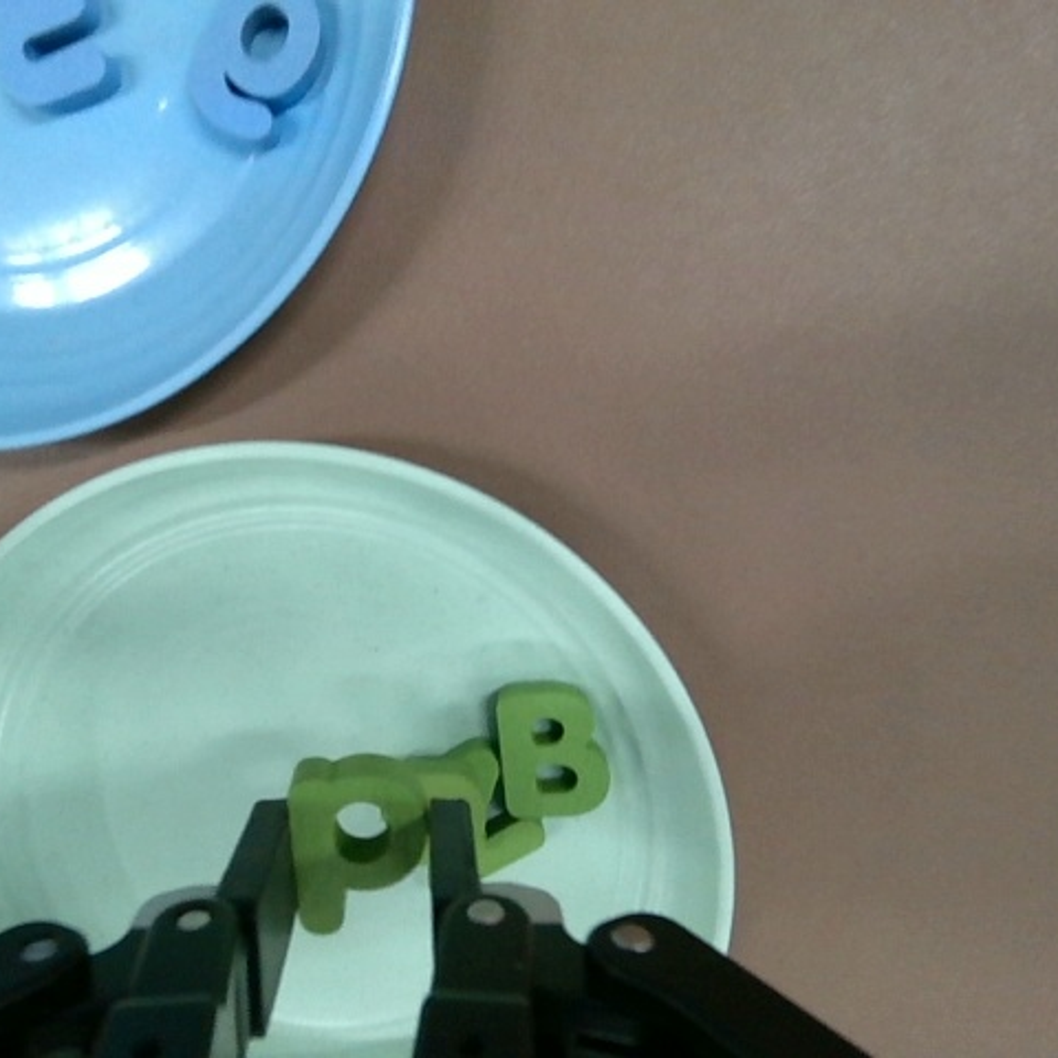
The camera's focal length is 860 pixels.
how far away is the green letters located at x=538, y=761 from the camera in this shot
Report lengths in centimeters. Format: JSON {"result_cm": 19.6}
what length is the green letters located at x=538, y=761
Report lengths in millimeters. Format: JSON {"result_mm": 33}
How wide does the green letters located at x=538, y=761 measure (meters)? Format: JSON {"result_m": 0.022}
